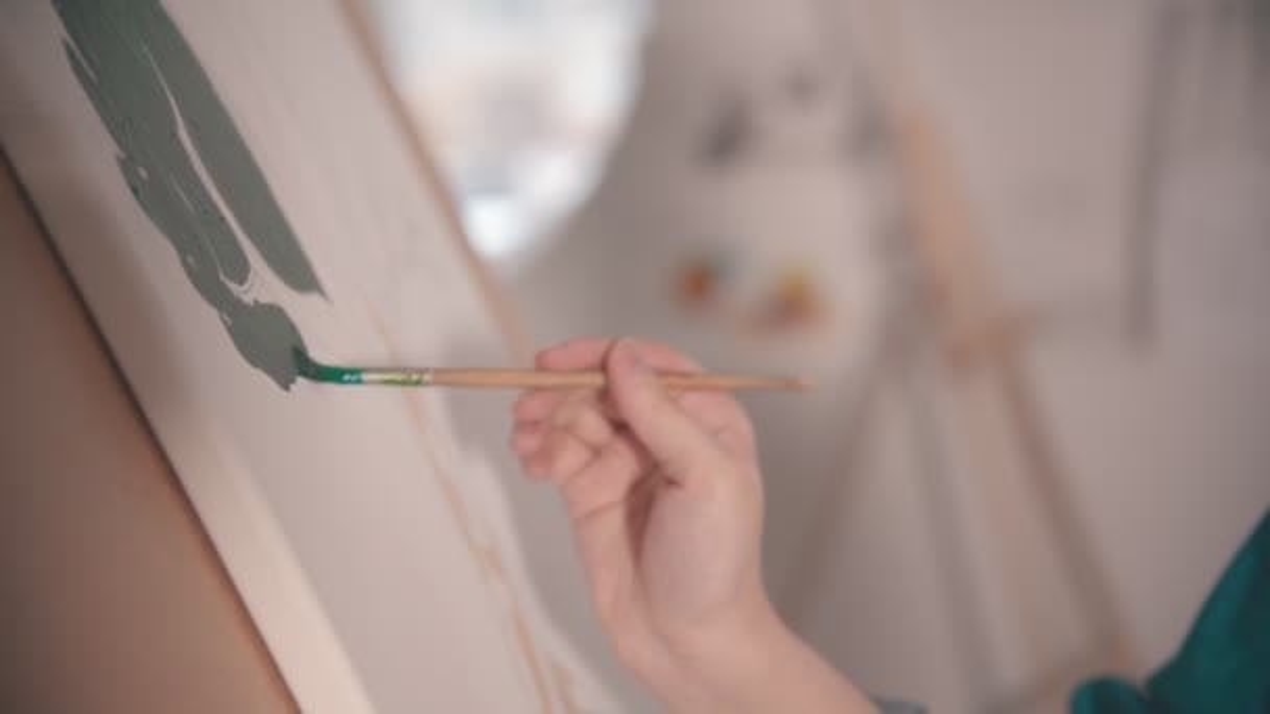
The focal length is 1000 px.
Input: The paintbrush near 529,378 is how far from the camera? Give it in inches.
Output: 14.6 in from the camera.
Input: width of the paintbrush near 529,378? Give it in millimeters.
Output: Around 6 mm, I'd say.
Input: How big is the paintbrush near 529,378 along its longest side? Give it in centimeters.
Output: Around 18.5 cm, longest side.
